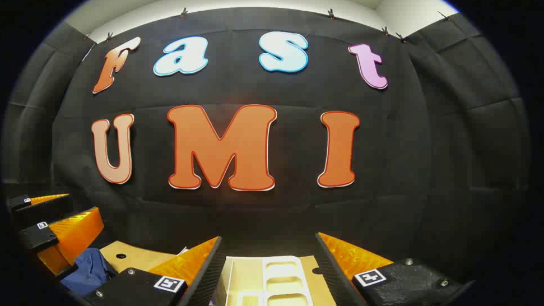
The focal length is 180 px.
<question>what depth is the spot at pixel (398, 65) at
Use inches.</question>
<answer>26.3 in.</answer>
<question>How far is the spot at pixel (325, 199) from me, looking through this camera in inches?</question>
<answer>23.2 in.</answer>
<question>What depth does the camera see the spot at pixel (318, 183) at in inches?</question>
<answer>22.8 in.</answer>
<question>Guess how far the spot at pixel (231, 228) is from the lens. Use inches.</question>
<answer>22.2 in.</answer>
<question>Tell me if the spot at pixel (301, 244) is beyond 10 in from the camera.</question>
<answer>Yes.</answer>
<question>Report the depth value at the spot at pixel (319, 220). Use inches.</question>
<answer>23.3 in.</answer>
<question>Tell me the distance between the spot at pixel (398, 65) and the spot at pixel (223, 172). Use inches.</question>
<answer>40.9 in.</answer>
